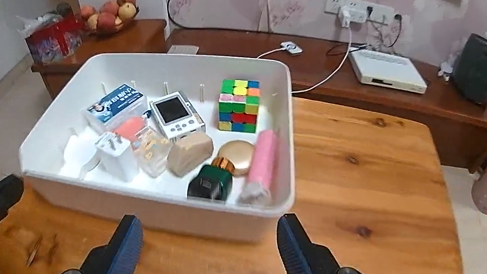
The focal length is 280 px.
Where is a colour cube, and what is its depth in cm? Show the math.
Location: (240, 95)
Edges: (236, 131), (241, 79)
Apparent size = √((241 - 236)² + (131 - 79)²) = 52 px
Actual size ≈ 7.3 cm
Depth = focal length · actual size / apparent size = 280 · 7.3 / 52 = 39.3 cm
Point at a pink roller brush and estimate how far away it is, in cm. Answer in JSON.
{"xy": [256, 192], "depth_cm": 29.4}
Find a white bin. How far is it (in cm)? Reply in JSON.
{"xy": [159, 202], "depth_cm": 23.8}
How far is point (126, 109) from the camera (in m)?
0.393
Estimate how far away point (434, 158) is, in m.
0.348
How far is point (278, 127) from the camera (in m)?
0.356
